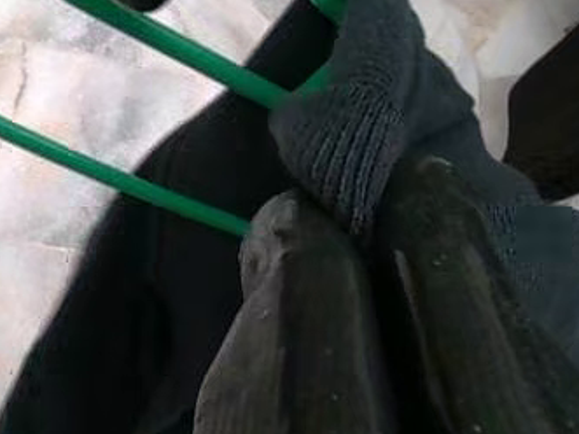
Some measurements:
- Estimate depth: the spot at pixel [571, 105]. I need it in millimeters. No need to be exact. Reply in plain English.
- In this image, the depth of the spot at pixel [571, 105] is roughly 967 mm.
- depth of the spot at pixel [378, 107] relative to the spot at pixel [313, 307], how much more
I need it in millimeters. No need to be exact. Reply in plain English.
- The distance from the camera to the spot at pixel [378, 107] exceeds that to the spot at pixel [313, 307] by 26 mm.
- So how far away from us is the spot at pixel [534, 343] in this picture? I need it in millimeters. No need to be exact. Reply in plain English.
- Looking through the camera, the spot at pixel [534, 343] is about 64 mm away.
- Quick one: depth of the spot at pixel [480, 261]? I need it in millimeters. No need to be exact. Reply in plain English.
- The distance from the camera to the spot at pixel [480, 261] is 71 mm.
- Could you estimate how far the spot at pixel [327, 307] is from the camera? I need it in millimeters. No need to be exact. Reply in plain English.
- The distance from the camera to the spot at pixel [327, 307] is 65 mm.
